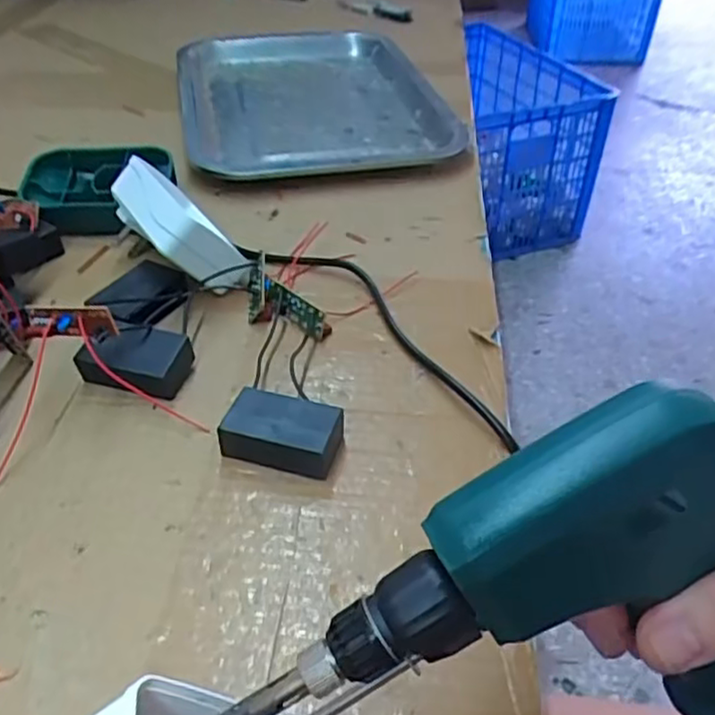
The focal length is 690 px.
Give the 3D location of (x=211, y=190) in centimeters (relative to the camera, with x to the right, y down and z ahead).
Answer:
(-10.2, -11.7, 48.2)

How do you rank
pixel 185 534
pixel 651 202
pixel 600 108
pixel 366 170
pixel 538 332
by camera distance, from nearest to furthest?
pixel 185 534 < pixel 366 170 < pixel 538 332 < pixel 600 108 < pixel 651 202

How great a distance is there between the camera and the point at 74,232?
0.442 m

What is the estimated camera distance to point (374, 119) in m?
0.604

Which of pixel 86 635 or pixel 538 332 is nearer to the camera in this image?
pixel 86 635

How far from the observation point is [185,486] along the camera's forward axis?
0.292 meters

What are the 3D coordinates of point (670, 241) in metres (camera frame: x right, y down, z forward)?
(0.971, -0.360, 2.138)

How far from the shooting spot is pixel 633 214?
223.8 centimetres

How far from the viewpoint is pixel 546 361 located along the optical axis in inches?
63.74

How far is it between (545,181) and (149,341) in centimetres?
180.8

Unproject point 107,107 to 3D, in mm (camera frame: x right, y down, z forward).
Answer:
(-222, -223, 615)

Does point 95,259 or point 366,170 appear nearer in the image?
point 95,259

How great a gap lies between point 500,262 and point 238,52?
1.329m

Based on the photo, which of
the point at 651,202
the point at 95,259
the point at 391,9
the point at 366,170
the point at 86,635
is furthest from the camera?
the point at 651,202

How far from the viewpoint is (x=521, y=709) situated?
0.225 m

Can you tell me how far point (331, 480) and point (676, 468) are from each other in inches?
6.02

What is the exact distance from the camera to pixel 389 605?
0.575 ft

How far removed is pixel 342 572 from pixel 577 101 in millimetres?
1900

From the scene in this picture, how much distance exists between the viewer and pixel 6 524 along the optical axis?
275mm

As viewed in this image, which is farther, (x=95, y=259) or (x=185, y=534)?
(x=95, y=259)

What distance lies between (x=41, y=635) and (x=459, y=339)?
9.21 inches

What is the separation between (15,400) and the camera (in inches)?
13.05

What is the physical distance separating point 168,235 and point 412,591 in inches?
9.66
